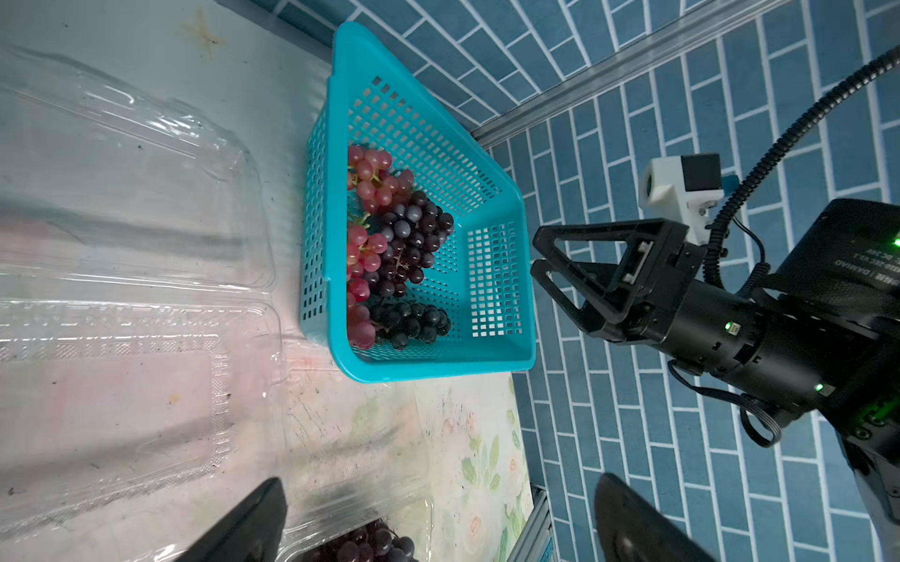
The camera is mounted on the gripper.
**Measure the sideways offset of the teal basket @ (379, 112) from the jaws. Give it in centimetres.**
6 left

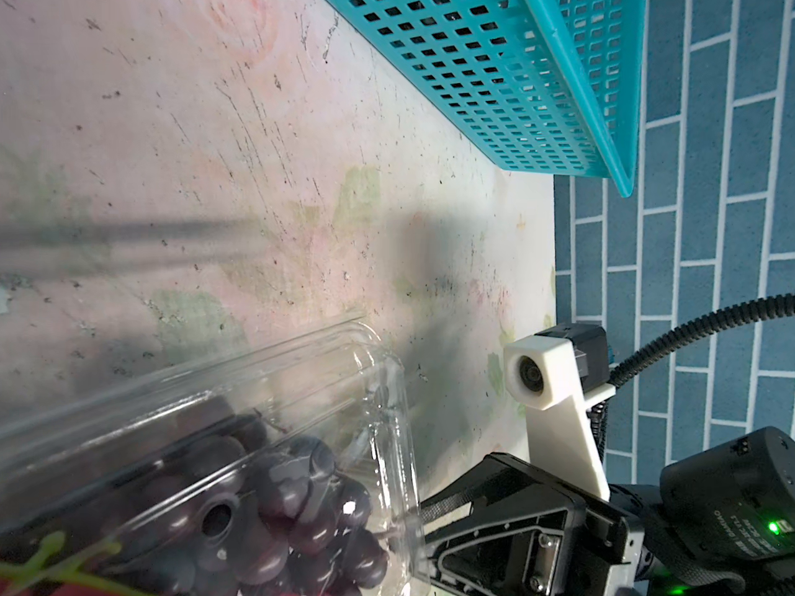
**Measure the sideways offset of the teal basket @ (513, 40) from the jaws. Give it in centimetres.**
5 right

